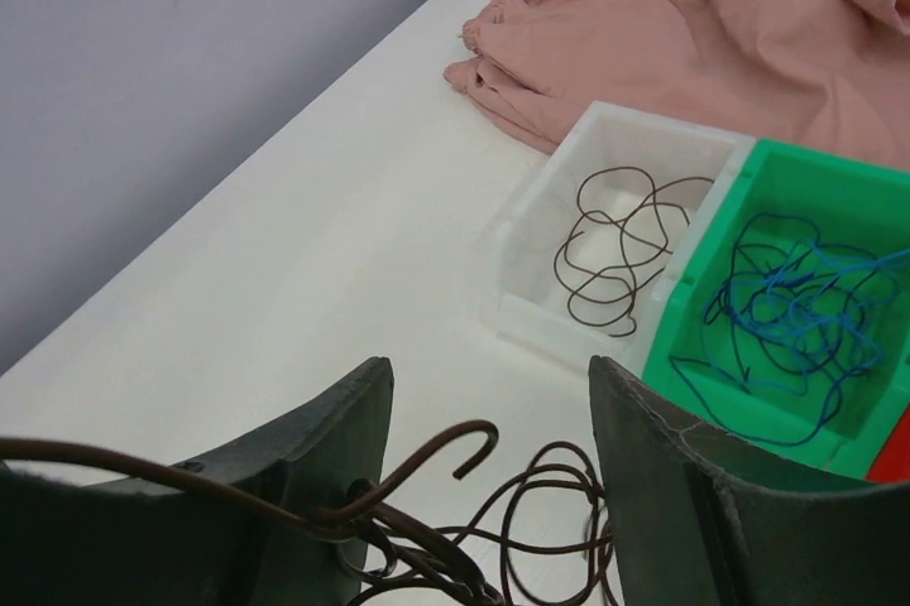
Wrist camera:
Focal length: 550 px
(1) to reach the white bin located at [621, 138] do the jaws go right?
A) Yes B) No
Solution: A
(2) From the wrist camera, does the green plastic bin located at [881, 208] show up left or right of the gripper?
A) left B) right
Solution: B
(3) If the hand keeps moving straight where it points, how far until the fingertips are level with the white bin located at [621, 138]?
A) 27.2 cm B) 13.5 cm
Solution: A
